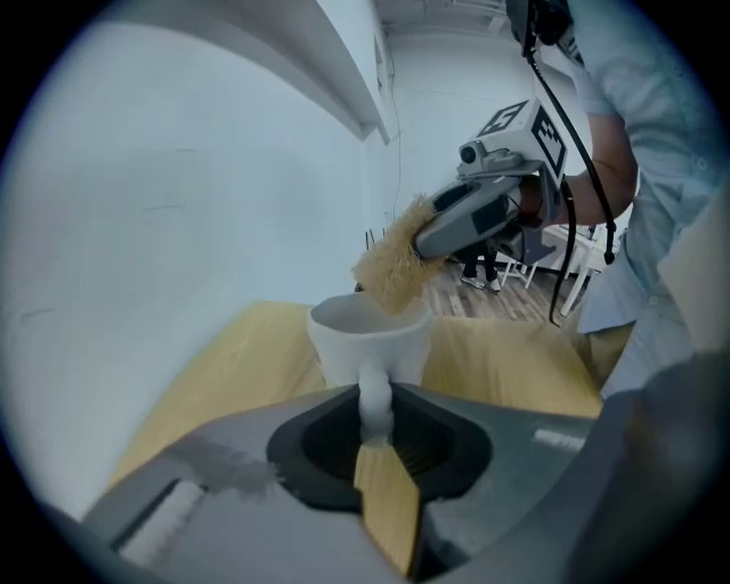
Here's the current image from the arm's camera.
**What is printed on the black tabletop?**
The tabletop is light wood, not black.

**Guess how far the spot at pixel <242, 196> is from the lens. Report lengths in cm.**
29.4 centimeters

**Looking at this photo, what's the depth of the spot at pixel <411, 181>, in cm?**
160.6 centimeters

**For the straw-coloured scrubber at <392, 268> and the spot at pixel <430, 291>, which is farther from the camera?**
the spot at pixel <430, 291>

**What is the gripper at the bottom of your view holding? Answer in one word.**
Cup

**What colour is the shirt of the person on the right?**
Light blue

